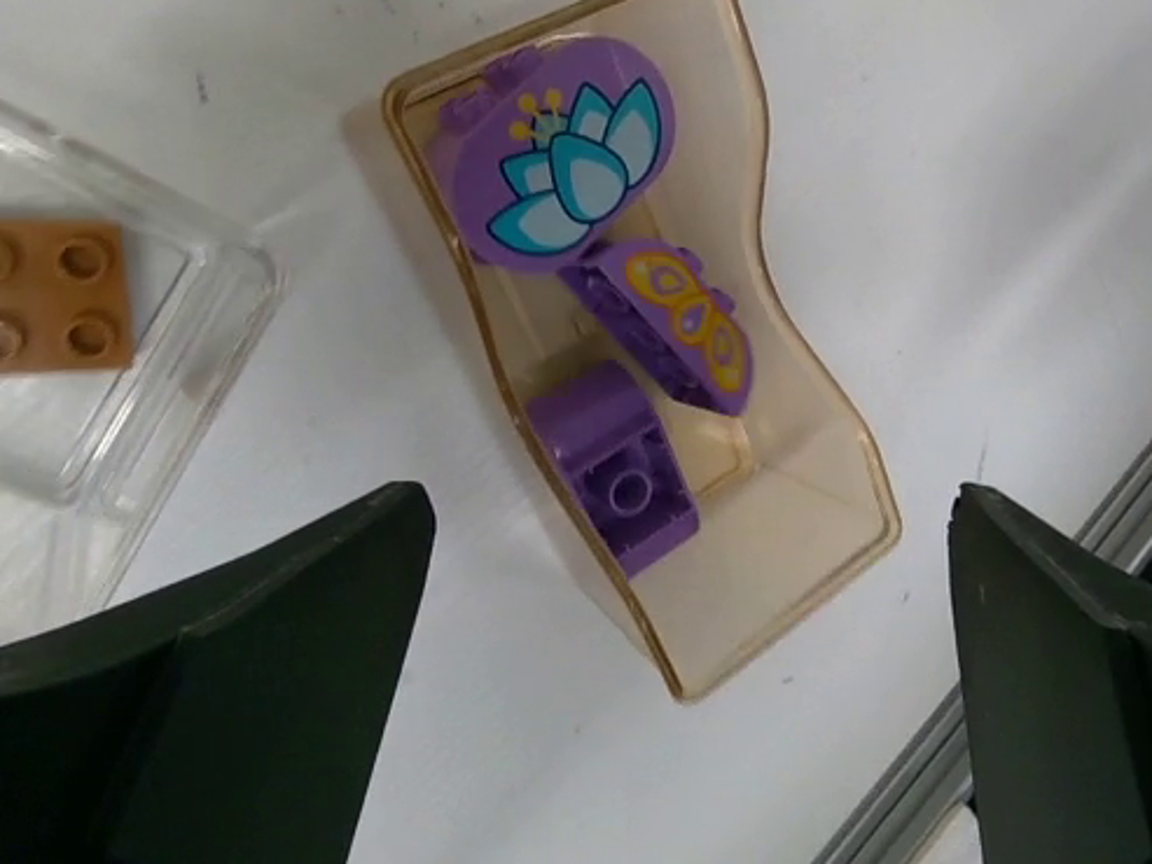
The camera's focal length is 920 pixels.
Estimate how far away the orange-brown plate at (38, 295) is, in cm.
18.5
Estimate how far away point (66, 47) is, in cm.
18.8
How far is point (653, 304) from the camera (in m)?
0.23
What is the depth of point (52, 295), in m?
0.18
